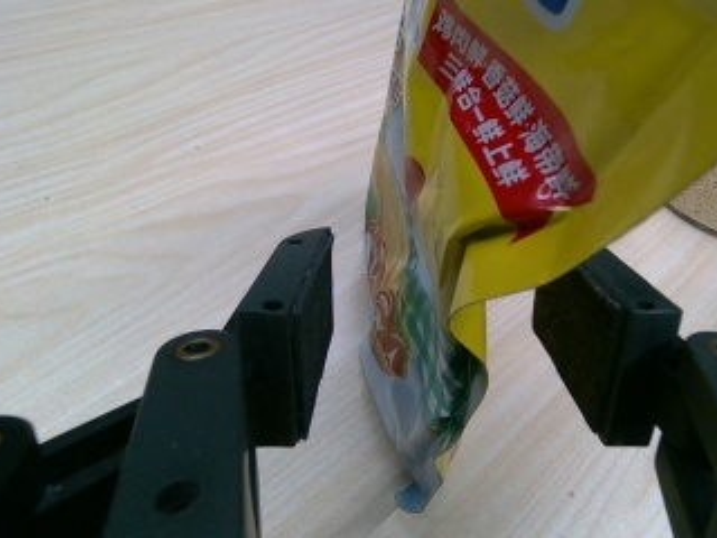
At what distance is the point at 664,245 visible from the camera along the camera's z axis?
22.2 cm

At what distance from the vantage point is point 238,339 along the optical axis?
7.9 centimetres

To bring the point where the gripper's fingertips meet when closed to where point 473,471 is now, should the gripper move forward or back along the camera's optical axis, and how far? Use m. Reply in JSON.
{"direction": "forward", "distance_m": 0.038}

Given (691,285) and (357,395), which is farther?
(691,285)

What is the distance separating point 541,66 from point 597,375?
52mm

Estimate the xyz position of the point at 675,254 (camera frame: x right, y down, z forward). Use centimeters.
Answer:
(15.1, -0.7, 21.8)

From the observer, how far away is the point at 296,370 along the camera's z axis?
81 mm

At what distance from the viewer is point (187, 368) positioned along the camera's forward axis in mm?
71

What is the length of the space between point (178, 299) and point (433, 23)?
138 millimetres

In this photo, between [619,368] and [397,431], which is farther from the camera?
[397,431]

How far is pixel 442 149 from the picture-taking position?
7.4cm

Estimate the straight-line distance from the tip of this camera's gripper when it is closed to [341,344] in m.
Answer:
0.073

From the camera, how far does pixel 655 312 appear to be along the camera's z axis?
0.072m

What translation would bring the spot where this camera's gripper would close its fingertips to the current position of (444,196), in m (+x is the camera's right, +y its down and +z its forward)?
(-0.007, -0.013, -0.038)

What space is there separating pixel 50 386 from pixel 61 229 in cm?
6.8

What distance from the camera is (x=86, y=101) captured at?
249 millimetres

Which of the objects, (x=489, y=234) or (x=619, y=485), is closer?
(x=489, y=234)

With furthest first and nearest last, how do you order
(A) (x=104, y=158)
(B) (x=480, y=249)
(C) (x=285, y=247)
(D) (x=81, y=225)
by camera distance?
(A) (x=104, y=158), (D) (x=81, y=225), (C) (x=285, y=247), (B) (x=480, y=249)

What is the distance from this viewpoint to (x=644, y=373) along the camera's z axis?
75mm

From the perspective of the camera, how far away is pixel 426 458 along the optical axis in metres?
0.117

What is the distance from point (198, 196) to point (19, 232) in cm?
6.5

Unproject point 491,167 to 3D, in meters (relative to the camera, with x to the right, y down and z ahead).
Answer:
(0.018, -0.014, 0.063)

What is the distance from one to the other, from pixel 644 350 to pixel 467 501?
0.090 meters

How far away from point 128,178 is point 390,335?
0.504ft

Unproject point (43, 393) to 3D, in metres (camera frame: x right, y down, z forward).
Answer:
(-0.094, 0.038, 0.155)

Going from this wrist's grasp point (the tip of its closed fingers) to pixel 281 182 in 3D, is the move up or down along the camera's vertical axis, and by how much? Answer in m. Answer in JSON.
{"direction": "up", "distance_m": 0.041}

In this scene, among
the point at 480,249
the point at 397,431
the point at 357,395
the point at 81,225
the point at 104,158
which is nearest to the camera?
the point at 480,249
